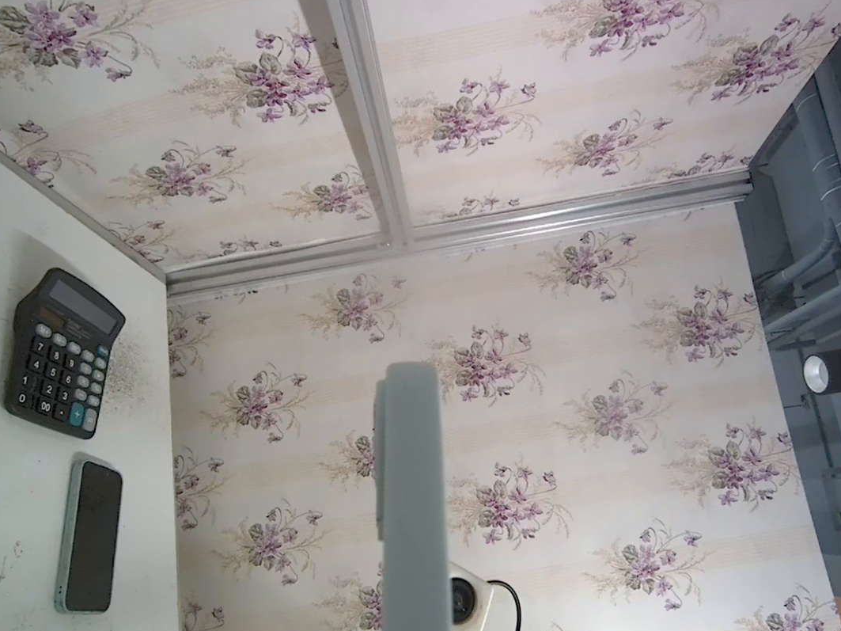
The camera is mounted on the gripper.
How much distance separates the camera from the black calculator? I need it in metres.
about 0.570m

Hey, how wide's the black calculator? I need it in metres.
about 0.107m

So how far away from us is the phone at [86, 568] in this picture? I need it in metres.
about 0.568m

